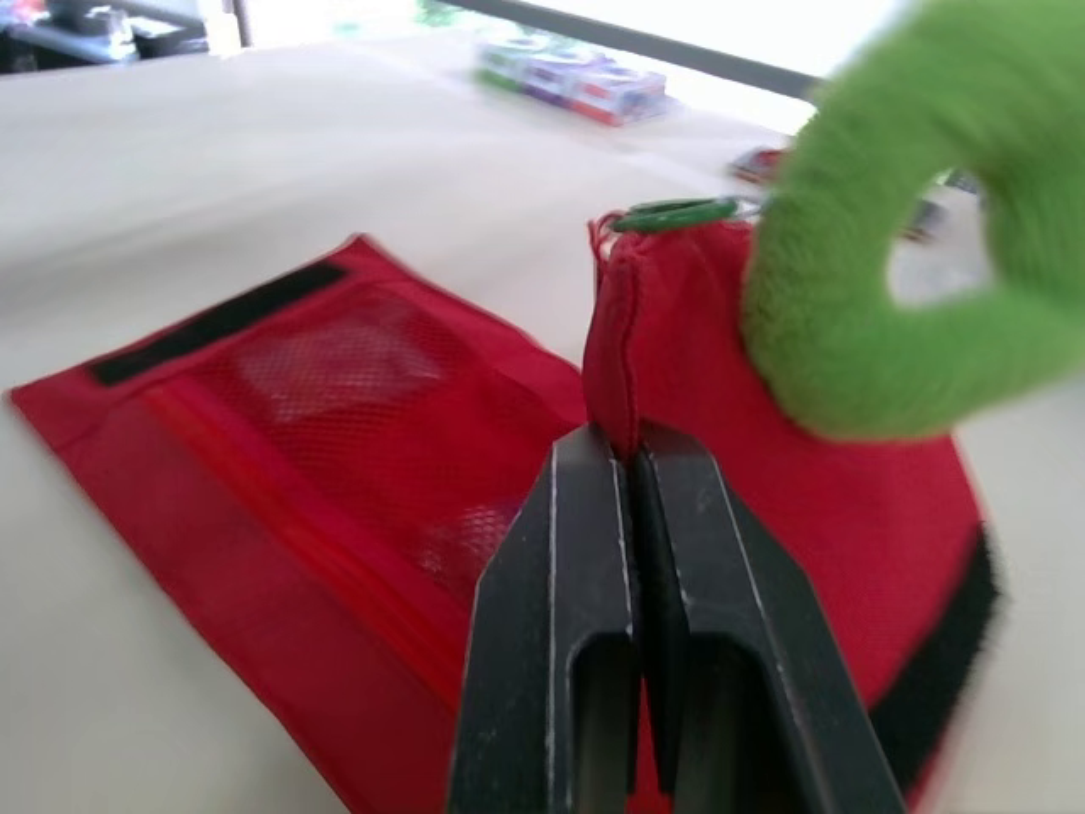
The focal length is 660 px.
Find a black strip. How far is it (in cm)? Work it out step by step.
Pixel: (265, 301)
Endpoints: (95, 378), (339, 268)
Apparent span = √((339 - 95)² + (378 - 268)²) = 268 px
Actual span ≈ 12.3 cm
Distance from the camera = focal length · actual span / apparent span = 660 · 12.3 / 268 = 30.3 cm
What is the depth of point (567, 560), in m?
0.064
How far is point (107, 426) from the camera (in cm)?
26.1
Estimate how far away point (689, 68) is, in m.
0.793
